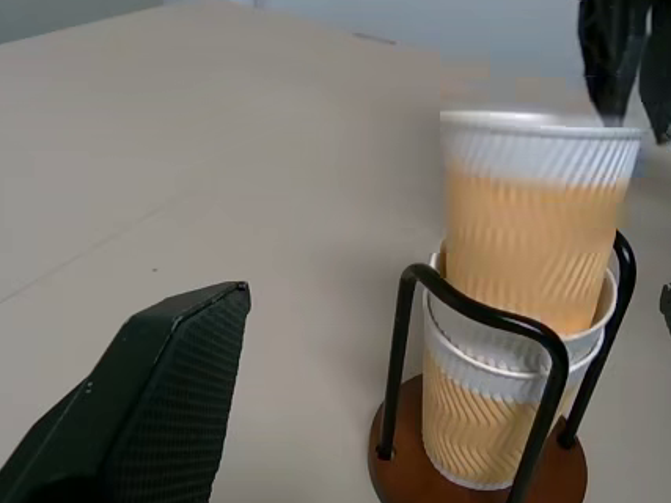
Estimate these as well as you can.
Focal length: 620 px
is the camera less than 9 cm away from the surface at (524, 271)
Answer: no
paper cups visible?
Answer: yes
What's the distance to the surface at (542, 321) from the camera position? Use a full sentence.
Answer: The scene depth at the surface at (542, 321) is 21.8 cm.
